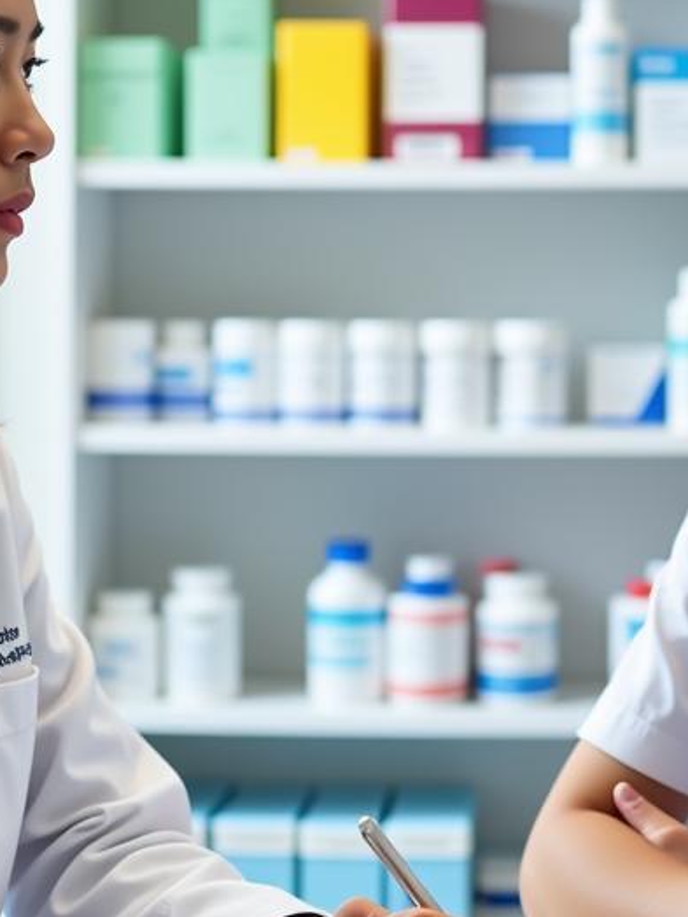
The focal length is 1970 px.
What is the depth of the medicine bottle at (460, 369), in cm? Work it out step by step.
Opposite edges: (455, 319), (456, 434)
Actual span ≈ 15.0 cm
Span in pixels = √((456 − 455)² + (434 − 319)²) = 115 px
Depth = focal length × actual span ÷ span in pixels = 1970 × 15.0 ÷ 115 = 257.0 cm
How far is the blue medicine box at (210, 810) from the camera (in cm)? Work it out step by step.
Opposite edges: (210, 785), (210, 848)
Actual span ≈ 8.5 cm
Span in pixels = 848 − 785 = 63 px
Depth = focal length × actual span ÷ span in pixels = 1970 × 8.5 ÷ 63 = 265.8 cm
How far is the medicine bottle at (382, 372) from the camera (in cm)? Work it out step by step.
Opposite edges: (382, 319), (382, 423)
Actual span ≈ 13.6 cm
Span in pixels = 423 − 319 = 104 px
Depth = focal length × actual span ÷ span in pixels = 1970 × 13.6 ÷ 104 = 257.6 cm
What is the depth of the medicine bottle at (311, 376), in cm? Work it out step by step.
Opposite edges: (309, 319), (312, 423)
Actual span ≈ 13.6 cm
Span in pixels = √((312 − 309)² + (423 − 319)²) = 104 px
Depth = focal length × actual span ÷ span in pixels = 1970 × 13.6 ÷ 104 = 257.6 cm
